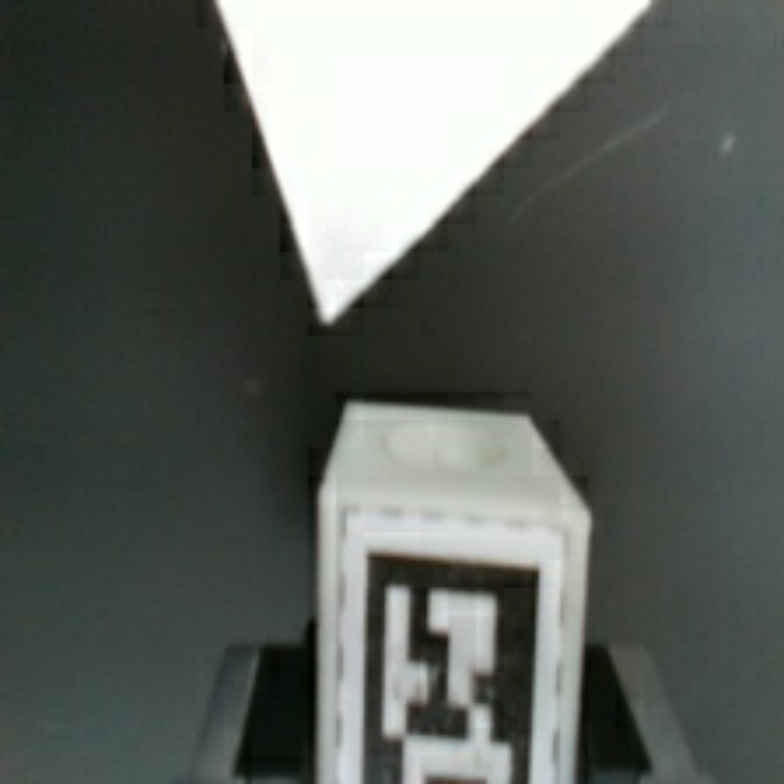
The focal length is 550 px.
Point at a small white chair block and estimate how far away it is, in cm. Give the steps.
Location: (453, 544)
Edge pixels: (320, 593), (582, 593)
Span in the image = 582 − 320 = 262 px
Physical span ≈ 3.0 cm
Distance from the camera = focal length × physical span / span in the image = 550 × 3.0 / 262 = 6.3 cm
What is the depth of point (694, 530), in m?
0.10
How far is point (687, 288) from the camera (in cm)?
9.1
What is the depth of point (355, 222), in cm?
9.0
